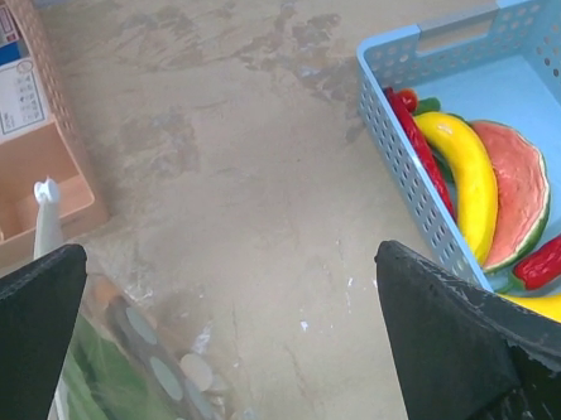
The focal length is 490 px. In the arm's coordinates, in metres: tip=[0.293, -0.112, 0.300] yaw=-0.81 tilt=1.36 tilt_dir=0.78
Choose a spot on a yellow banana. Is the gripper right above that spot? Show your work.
Yellow banana: pixel (447, 134)
Going straight down, the gripper lands at: (268, 380)
Offset right in the image ≈ 0.163 m
Offset up in the image ≈ 0.193 m
Image right, in the arm's axes = (cos(yaw), sin(yaw)) = (cos(-0.81), sin(-0.81)) = (0.689, -0.724)
Image up, in the arm's axes = (-sin(yaw), cos(yaw)) = (0.724, 0.689)
Move = offset right × image right + offset up × image up = 0.163 × (0.689, -0.724) + 0.193 × (0.724, 0.689) = (0.252, 0.015) m
Goal = tip + move = (0.293, -0.112) + (0.252, 0.015) = (0.545, -0.097) m
Distance to move = √(0.252² + 0.015²) = 0.252 m
Lined up (within 0.02 m)? 0.252 ≥ 0.02, so no
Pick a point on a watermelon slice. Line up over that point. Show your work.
Watermelon slice: pixel (518, 163)
Going straight down, the gripper lands at: (268, 380)
Offset right in the image ≈ 0.222 m
Offset up in the image ≈ 0.167 m
Image right, in the arm's axes = (cos(yaw), sin(yaw)) = (cos(-0.81), sin(-0.81)) = (0.689, -0.724)
Image up, in the arm's axes = (-sin(yaw), cos(yaw)) = (0.724, 0.689)
Move = offset right × image right + offset up × image up = 0.222 × (0.689, -0.724) + 0.167 × (0.724, 0.689) = (0.274, -0.046) m
Goal = tip + move = (0.293, -0.112) + (0.274, -0.046) = (0.567, -0.158) m
Distance to move = √(0.274² + (-0.046)²) = 0.278 m
Lined up before moving (within 0.02 m)? 0.278 ≥ 0.02, so no
